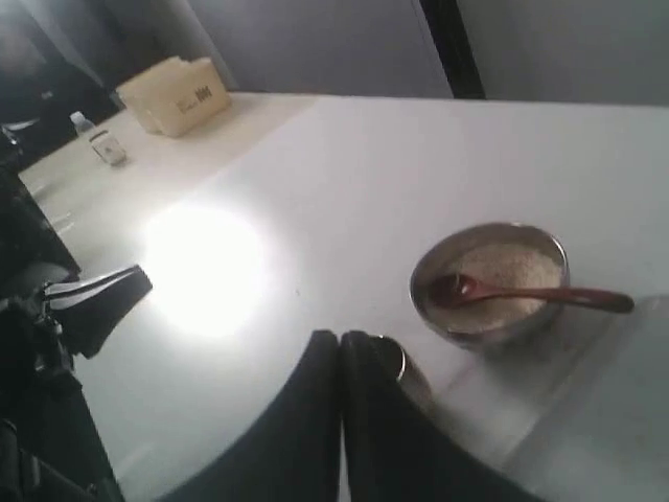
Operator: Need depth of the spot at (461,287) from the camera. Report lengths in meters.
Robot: 0.503 m
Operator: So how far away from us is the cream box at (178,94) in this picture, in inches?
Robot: 71.2 in
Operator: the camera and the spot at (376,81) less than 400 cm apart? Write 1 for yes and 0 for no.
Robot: 1
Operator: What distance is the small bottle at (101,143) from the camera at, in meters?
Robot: 1.955 m
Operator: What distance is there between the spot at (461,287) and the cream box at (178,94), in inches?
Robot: 61.3 in
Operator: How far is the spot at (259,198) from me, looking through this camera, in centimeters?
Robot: 103.2 cm
